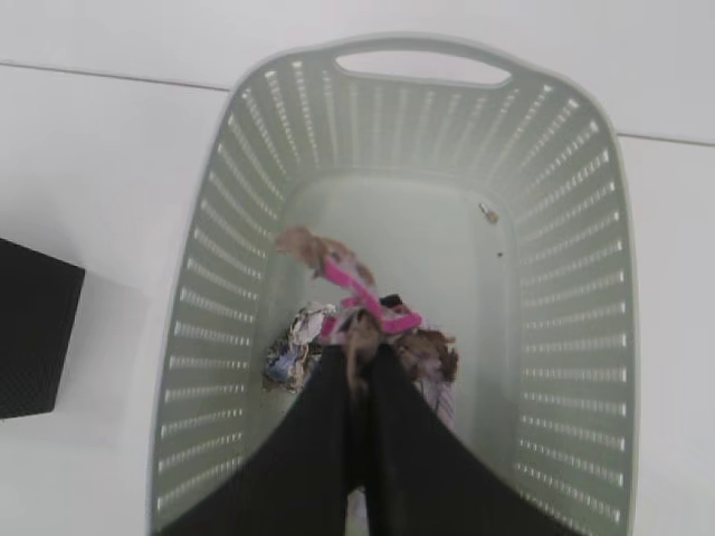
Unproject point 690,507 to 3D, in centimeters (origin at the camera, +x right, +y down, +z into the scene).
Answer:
(15.6, 12.3, 25.9)

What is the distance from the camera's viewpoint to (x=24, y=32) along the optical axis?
0.313 m

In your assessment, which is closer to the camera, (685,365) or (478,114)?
(478,114)

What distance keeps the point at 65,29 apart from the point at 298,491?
13.04 inches

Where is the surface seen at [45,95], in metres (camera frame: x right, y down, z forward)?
(-0.174, -0.084, 0.305)

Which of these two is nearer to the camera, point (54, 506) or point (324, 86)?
point (324, 86)

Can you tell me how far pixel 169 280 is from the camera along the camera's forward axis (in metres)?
0.282

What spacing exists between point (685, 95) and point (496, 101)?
0.490ft

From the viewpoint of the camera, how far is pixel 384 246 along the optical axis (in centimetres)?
28.7

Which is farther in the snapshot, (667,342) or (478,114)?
(667,342)

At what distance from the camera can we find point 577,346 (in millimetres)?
226

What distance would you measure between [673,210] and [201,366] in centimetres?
24.9

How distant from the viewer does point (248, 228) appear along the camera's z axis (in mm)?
252

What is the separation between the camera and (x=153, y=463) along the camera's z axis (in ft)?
0.583

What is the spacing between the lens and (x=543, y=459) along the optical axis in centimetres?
23.7

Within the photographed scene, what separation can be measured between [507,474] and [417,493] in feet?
0.701

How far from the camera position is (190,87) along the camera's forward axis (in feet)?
1.004
